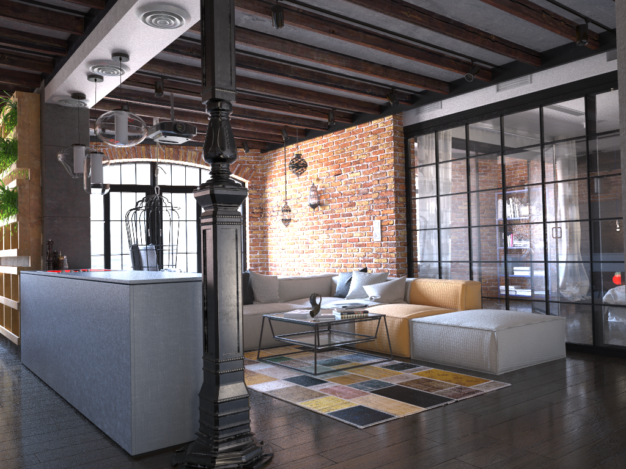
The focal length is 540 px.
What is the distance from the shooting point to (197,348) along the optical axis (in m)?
2.77

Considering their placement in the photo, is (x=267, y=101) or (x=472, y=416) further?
(x=267, y=101)

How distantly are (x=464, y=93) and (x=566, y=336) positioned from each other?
2603 mm

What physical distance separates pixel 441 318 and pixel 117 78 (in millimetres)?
3355

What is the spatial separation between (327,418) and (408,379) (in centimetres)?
104

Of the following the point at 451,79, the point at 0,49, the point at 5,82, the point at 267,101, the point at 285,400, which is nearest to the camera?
the point at 285,400

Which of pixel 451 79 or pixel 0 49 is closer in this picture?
pixel 0 49

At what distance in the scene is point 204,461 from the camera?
2.41 m

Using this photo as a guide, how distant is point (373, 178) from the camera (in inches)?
266

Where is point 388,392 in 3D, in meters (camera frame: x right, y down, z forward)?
(0.50, 1.03, 3.60)

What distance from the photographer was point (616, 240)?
4.65m

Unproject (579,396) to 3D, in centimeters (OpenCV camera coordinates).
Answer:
(170, 101, 345)

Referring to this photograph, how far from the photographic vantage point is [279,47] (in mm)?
4434

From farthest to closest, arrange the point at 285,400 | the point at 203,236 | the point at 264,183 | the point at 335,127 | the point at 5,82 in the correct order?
the point at 264,183
the point at 335,127
the point at 5,82
the point at 285,400
the point at 203,236

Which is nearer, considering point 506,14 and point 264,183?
point 506,14

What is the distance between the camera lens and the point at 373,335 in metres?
5.06

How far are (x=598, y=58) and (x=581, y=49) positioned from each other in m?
0.23

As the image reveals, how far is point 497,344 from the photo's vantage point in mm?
4079

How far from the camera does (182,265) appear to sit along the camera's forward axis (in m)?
45.2

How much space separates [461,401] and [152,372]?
6.26ft

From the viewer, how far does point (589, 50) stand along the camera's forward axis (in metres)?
4.58

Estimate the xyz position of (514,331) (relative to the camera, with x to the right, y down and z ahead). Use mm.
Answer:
(1569, 727, 4222)

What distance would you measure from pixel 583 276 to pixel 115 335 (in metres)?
4.04
